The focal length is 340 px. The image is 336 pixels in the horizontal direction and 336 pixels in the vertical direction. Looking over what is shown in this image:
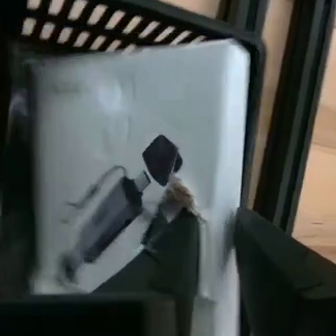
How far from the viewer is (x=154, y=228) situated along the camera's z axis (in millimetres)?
120

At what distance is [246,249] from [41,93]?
0.352ft

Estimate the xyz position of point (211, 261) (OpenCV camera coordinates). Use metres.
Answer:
(0.013, 0.029, 0.103)

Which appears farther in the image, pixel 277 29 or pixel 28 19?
pixel 277 29

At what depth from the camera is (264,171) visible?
0.223 meters

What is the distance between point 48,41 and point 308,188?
0.196 m

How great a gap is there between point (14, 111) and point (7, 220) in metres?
0.050

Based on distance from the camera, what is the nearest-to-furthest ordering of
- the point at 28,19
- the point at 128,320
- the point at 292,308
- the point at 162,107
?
1. the point at 128,320
2. the point at 292,308
3. the point at 162,107
4. the point at 28,19

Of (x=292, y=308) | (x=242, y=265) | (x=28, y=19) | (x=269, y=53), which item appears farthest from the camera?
(x=269, y=53)

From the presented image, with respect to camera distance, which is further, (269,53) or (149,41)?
(269,53)

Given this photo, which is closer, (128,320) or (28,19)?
(128,320)

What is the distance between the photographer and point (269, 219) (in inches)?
8.57

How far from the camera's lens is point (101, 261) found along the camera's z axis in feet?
0.426

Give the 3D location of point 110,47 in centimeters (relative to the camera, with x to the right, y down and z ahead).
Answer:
(-2.6, -5.5, 15.6)

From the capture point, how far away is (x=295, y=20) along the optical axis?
0.218 m

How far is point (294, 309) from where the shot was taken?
0.063 meters

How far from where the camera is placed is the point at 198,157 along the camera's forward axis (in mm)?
109

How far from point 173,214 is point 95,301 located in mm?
79

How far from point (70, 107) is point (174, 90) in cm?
4.8

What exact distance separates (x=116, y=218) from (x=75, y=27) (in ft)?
0.265

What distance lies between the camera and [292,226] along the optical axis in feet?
0.735

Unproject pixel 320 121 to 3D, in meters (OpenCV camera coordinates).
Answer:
(0.112, -0.034, 0.241)

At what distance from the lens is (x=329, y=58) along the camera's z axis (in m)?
0.235
